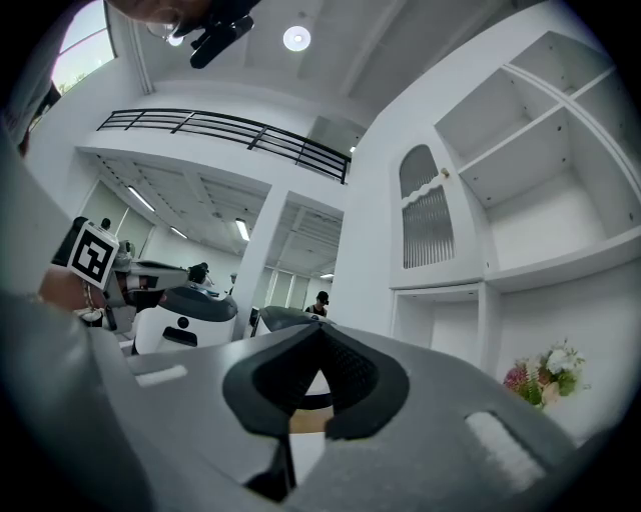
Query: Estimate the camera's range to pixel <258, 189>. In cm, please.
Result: Somewhere near 172cm.
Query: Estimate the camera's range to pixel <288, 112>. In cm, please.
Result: Somewhere near 244cm.
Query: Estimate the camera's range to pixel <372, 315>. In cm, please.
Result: Somewhere near 85cm.
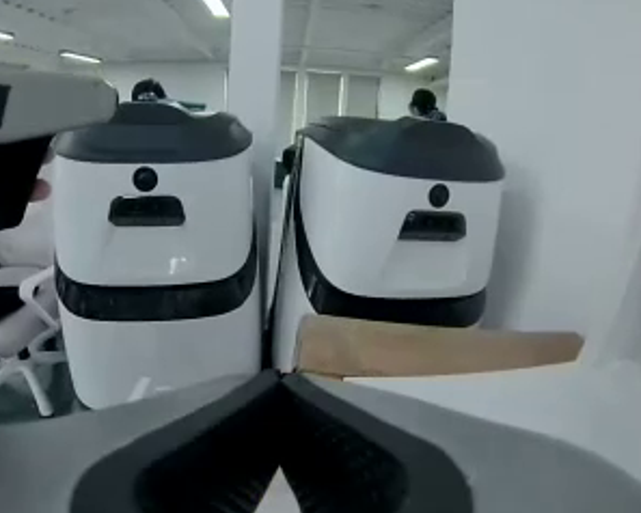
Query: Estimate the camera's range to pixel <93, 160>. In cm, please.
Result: Somewhere near 55cm.
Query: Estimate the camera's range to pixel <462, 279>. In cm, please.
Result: Somewhere near 78cm.
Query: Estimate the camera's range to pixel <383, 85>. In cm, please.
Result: Somewhere near 569cm.
